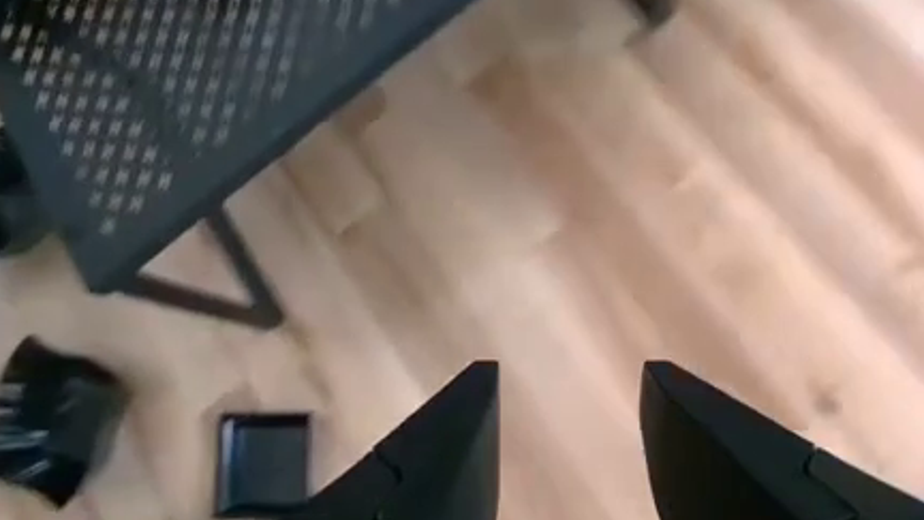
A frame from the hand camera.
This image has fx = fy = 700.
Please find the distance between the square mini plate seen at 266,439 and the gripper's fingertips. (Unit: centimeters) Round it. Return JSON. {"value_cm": 36}
